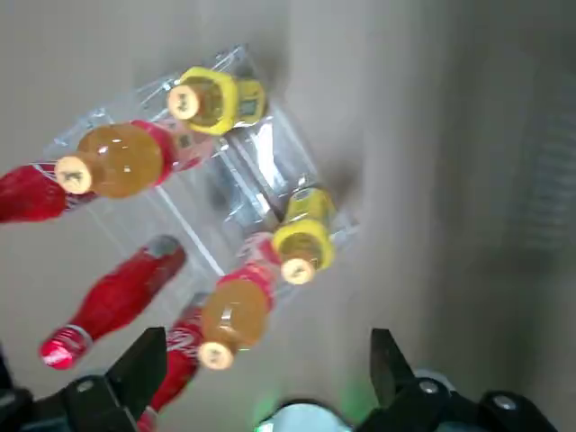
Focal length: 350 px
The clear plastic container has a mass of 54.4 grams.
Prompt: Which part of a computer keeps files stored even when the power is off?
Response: A storage drive, such as a hard disk or SSD, keeps files when the power is off.

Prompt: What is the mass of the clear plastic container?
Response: 54.4 grams

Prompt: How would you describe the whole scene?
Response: Several small bottles lie in and around a clear, divided plastic container on a plain grayish surface. Some are red, while others are amber or have yellow wrapping. Black gripper parts reach in from the bottom edge, and the right side of the surface is mostly empty.

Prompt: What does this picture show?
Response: It shows a robot gripper's view of several small red, amber and yellow bottles around a clear plastic container on a pale surface.

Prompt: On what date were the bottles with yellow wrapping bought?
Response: The photo can't tell us when they were bought.

Prompt: What distance separates pixel (x=97, y=191) from the cola at (x=117, y=301), in centimetres? Answer in JSON.
Response: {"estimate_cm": 10.2}

